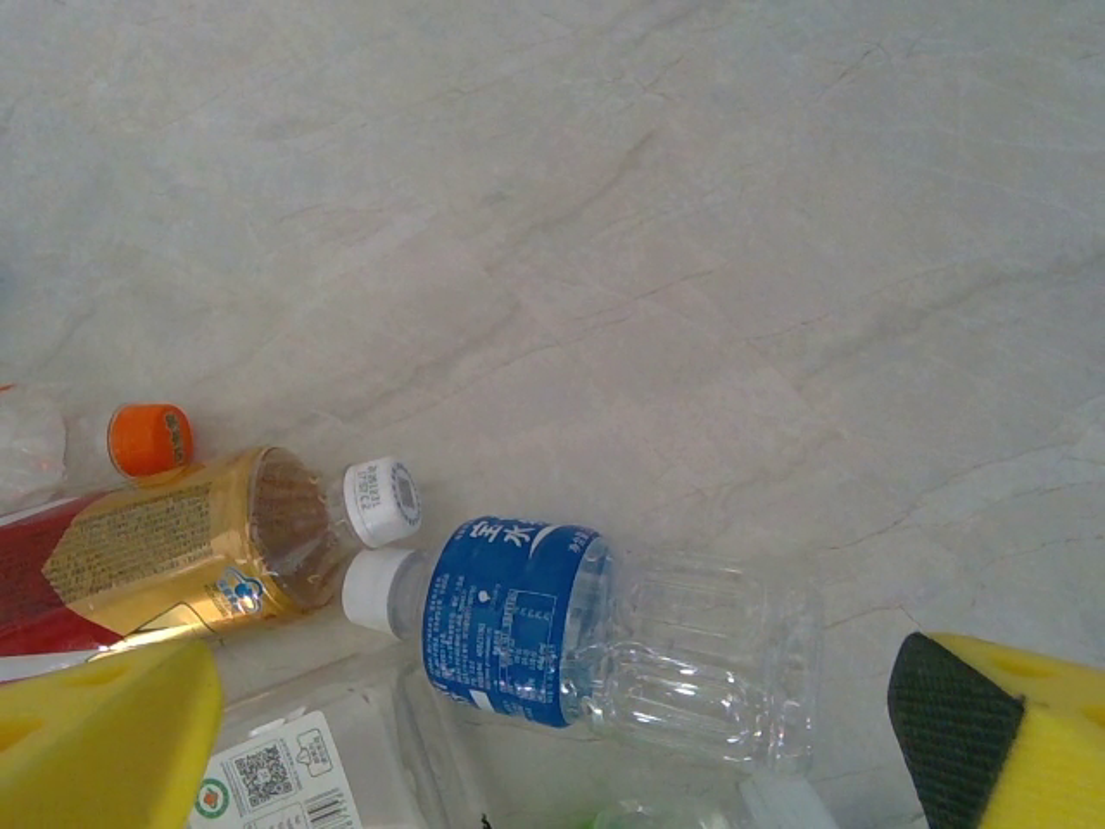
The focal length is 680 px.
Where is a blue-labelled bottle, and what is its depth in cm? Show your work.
Pixel: (546, 626)
Opposite edges: (565, 725), (603, 537)
Apparent size = √((603 - 565)² + (725 - 537)²) = 192 px
Physical size ≈ 5.8 cm
Distance from the camera = focal length · physical size / apparent size = 680 · 5.8 / 192 = 20.5 cm
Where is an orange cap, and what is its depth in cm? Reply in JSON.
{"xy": [147, 432], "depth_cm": 27.6}
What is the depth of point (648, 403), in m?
0.27
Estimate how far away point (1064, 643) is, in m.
0.23
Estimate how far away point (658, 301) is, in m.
0.28
